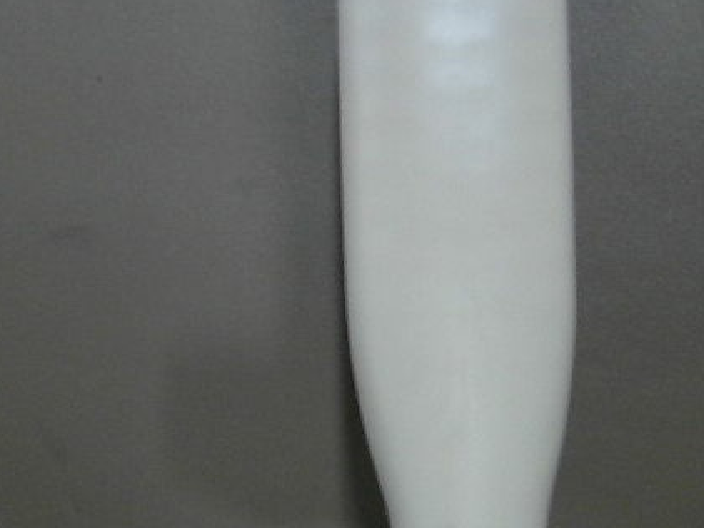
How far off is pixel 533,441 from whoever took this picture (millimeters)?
125 mm
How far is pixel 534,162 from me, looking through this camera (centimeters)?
12.8 cm
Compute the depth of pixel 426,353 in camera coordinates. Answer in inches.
4.9 in
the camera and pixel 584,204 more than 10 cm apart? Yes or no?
Yes
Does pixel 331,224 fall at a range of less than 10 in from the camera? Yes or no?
Yes
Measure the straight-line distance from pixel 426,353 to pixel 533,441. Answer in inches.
0.9 in
